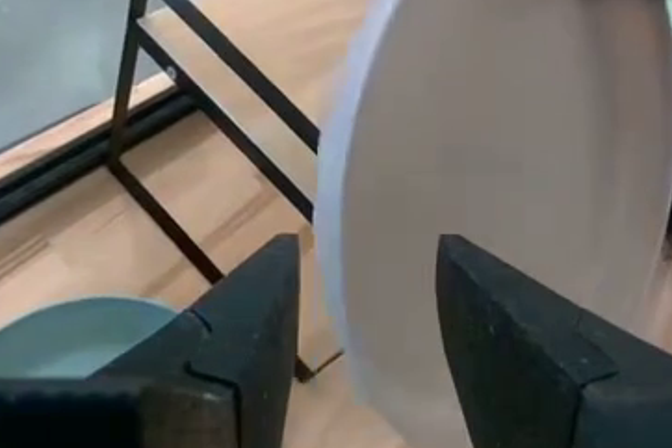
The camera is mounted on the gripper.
Prompt: For this image, determine the depth of the white plate @ (500,131). Give it in centimeters. Just the number.
Response: 20.6

Prompt: How far is the light blue plate @ (64,341) laterally from where the fingertips are, in centimeters? Just the number. Use signs: + is right.
Response: -16.1

Prompt: Is the robot's tool lined up with the white plate @ (500,131), allowing 2 centimetres of error? Write 1 for yes and 0 for no.
Response: 0

Prompt: How far is it, along the gripper's heading, from the fingertips to the light blue plate @ (64,341), in centimeters? Just the number.
Response: 19.5

